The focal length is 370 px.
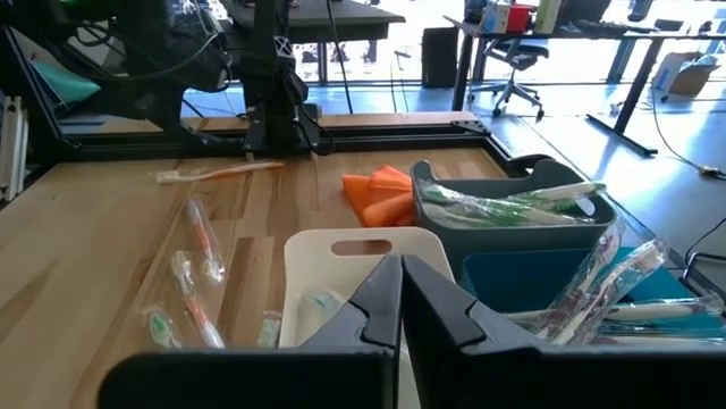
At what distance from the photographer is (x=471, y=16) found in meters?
2.344

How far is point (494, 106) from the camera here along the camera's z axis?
3422 millimetres

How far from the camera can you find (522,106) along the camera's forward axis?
11.275 feet

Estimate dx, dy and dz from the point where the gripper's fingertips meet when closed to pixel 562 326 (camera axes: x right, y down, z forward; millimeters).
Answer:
(145, 81, 186)

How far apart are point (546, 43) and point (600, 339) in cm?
349.6

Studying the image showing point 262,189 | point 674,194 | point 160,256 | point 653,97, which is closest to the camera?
point 160,256

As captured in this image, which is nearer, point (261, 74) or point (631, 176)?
point (261, 74)

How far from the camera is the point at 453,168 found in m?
0.609

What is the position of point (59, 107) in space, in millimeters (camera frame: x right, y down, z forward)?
(-2412, -745, 2805)

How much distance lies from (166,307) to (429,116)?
1.934ft

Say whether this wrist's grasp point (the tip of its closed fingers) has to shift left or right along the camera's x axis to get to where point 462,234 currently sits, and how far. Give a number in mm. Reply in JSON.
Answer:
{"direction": "right", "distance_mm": 75}

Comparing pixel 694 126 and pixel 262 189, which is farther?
pixel 694 126

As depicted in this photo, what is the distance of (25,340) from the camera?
32.1cm

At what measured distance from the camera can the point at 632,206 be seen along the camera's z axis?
2.117 metres

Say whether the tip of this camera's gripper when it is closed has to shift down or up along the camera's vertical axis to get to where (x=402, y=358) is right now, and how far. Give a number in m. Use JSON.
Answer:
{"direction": "down", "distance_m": 0.111}

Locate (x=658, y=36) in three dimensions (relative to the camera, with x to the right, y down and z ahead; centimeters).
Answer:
(180.7, -104.6, 227.6)

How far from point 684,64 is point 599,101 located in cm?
85.7

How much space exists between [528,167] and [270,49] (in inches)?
16.96

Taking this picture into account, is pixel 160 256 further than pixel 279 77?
No

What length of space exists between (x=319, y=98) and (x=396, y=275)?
3446 mm

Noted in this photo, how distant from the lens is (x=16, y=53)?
0.491 meters

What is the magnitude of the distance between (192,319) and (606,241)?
39.4cm

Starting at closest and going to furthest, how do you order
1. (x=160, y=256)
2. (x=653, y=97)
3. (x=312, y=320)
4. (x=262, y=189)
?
(x=312, y=320)
(x=160, y=256)
(x=262, y=189)
(x=653, y=97)

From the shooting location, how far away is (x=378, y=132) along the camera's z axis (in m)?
0.694

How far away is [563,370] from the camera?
1.36 inches

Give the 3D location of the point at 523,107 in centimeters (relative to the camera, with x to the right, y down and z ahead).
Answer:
(143.9, -90.6, 343.6)

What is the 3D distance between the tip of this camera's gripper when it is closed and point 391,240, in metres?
0.237
